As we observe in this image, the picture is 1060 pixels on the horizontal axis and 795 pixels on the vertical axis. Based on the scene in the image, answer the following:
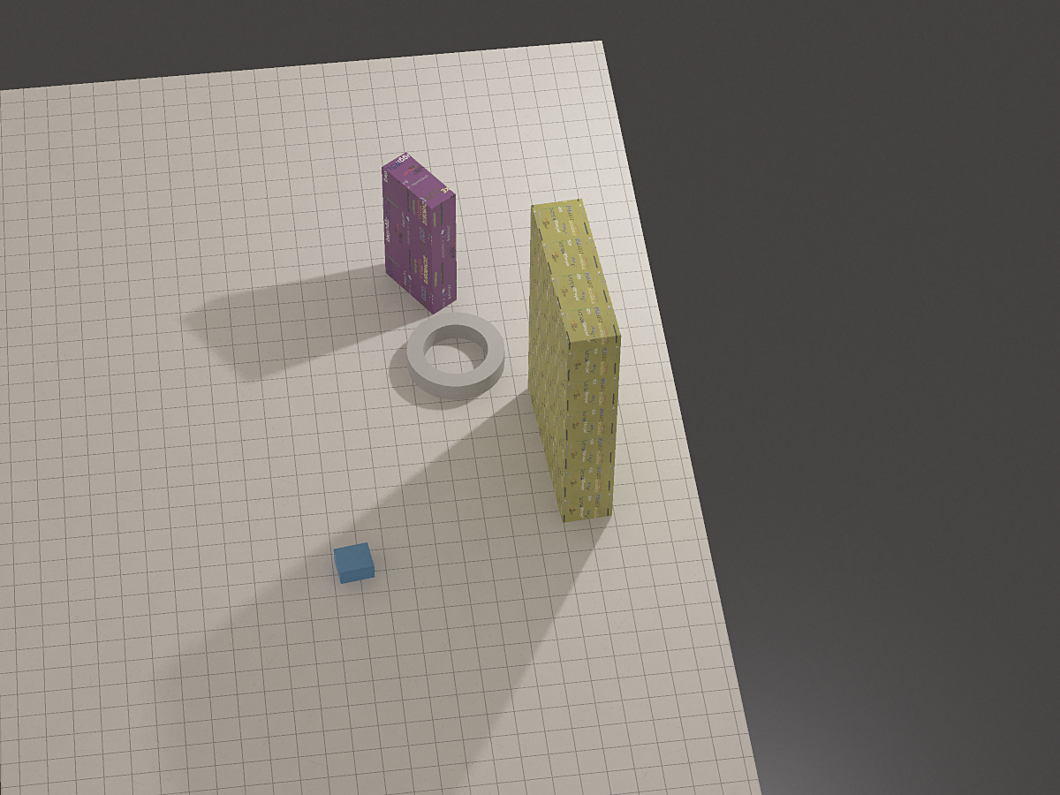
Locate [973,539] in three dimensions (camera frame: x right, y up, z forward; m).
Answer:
(0.614, -0.196, 4.223)

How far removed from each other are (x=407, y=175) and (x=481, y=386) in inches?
10.20

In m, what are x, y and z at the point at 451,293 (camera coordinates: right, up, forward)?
(-0.093, 0.124, 3.633)

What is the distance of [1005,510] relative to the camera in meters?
4.257

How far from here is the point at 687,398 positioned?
4381 mm

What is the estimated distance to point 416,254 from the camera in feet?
11.758

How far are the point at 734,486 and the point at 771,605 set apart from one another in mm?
210

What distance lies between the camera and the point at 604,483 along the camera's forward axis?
339.3 cm

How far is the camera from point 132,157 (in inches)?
149.44

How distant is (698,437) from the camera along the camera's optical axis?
4.335m

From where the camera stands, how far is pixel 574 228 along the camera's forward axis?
330.3cm

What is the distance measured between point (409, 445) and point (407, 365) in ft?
0.380

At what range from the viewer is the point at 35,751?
10.600ft

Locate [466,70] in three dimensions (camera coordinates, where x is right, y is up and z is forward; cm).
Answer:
(-8.1, 41.9, 390.3)

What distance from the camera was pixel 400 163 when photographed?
353.8 centimetres

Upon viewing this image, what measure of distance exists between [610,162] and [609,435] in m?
0.576

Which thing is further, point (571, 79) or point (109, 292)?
point (571, 79)

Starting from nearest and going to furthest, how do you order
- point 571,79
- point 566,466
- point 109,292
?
point 566,466 < point 109,292 < point 571,79

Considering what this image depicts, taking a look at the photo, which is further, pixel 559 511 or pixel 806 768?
pixel 806 768

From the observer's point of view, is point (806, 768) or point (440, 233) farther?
point (806, 768)

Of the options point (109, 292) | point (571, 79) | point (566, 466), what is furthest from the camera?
point (571, 79)

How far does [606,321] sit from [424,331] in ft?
1.378

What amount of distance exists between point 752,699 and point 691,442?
1.457ft
